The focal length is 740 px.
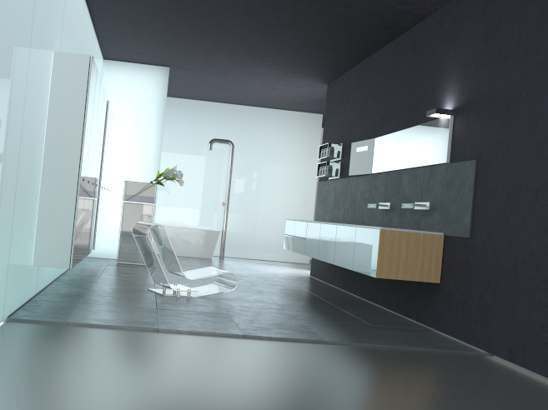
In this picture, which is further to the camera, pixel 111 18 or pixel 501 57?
pixel 111 18

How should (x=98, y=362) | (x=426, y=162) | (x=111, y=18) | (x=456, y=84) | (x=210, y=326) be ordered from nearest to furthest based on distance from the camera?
(x=98, y=362), (x=210, y=326), (x=456, y=84), (x=426, y=162), (x=111, y=18)

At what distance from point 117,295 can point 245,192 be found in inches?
386

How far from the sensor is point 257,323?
24.4ft

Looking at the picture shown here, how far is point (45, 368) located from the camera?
4671 mm

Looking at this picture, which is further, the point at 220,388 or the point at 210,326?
the point at 210,326

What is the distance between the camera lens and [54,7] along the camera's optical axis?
23.9 ft

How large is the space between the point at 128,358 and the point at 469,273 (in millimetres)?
3825

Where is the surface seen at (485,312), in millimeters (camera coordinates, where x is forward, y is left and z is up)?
(7145, -2010, -1022)

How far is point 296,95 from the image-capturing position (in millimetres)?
16175

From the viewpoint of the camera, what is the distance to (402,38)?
1035cm

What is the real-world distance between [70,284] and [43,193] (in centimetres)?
207

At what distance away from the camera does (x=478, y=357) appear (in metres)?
6.81

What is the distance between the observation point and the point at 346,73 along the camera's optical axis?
13240 millimetres

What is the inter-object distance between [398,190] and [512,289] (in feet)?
11.0

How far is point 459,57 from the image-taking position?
27.3 ft

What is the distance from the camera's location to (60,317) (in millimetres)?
6630

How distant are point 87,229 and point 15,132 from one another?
3.39 m

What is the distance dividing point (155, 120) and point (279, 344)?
8.46 m

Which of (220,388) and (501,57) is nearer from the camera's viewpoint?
(220,388)

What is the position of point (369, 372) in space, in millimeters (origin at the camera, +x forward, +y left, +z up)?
(5639, -724, -1265)

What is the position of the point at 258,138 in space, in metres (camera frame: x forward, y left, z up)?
(18.28, 0.40, 1.64)

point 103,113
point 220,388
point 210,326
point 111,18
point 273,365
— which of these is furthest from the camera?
point 111,18
